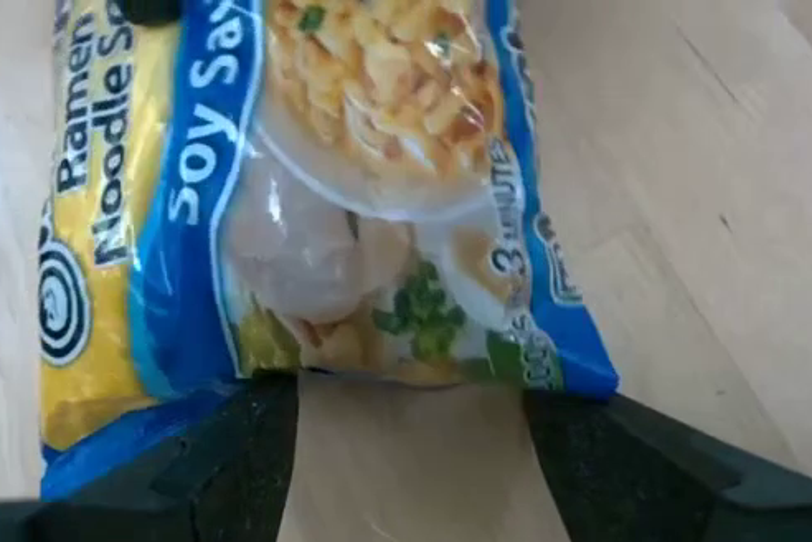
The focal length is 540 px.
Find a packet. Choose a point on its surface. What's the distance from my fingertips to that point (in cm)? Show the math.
Where the fingertips would meet: at (417, 388), depth ~ 10.9 cm
Packet: at (296, 223), depth ~ 7.9 cm
Ahead = object depth - fingertip depth = 7.9 - 10.9 = -3.0 cm
Right of the fingertips ~ -2.1 cm
Down from the fingertips ~ -2.9 cm
Distance = sqrt(ahead**2 + right**2 + down**2) = sqrt((-3.0)**2 + (-2.1)**2 + (-2.9)**2) = 4.7 cm
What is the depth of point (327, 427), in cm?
11.6
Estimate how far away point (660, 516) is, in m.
0.065
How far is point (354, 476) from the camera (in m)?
0.113
